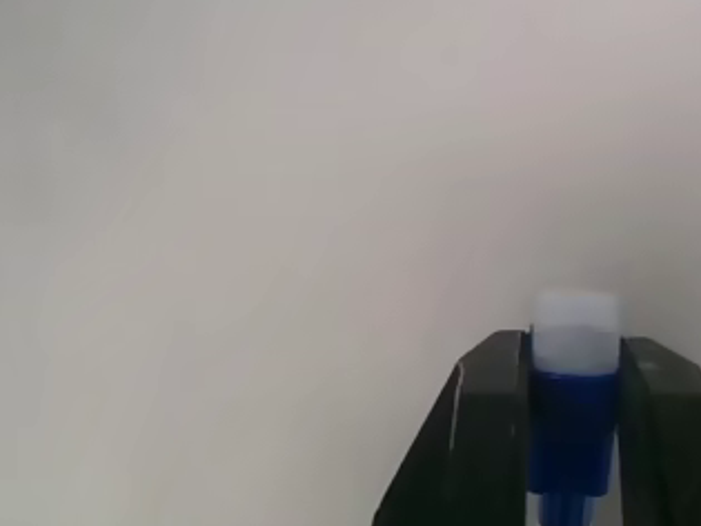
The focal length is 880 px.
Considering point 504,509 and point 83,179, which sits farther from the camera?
point 83,179

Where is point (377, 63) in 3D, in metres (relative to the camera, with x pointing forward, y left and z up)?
(0.170, -0.006, 0.038)

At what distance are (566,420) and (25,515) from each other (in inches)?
4.96

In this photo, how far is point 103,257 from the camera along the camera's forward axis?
18.2 centimetres

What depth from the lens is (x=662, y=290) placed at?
0.564 ft

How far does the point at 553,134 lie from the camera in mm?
169

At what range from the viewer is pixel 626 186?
0.169 metres

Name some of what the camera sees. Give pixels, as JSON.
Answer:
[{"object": "blue band", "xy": [570, 433]}]

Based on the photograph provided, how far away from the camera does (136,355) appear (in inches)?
7.28

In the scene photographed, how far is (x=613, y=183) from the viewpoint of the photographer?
16.9cm

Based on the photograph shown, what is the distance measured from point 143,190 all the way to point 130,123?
0.013 meters

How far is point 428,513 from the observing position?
0.289 ft

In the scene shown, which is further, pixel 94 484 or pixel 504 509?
pixel 94 484

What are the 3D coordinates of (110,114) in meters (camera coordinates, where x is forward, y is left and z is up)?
(0.177, 0.045, 0.028)

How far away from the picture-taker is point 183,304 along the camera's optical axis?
0.597ft

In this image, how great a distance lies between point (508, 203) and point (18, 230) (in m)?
0.096

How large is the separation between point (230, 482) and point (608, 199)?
0.321 feet

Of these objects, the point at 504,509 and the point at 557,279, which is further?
the point at 557,279
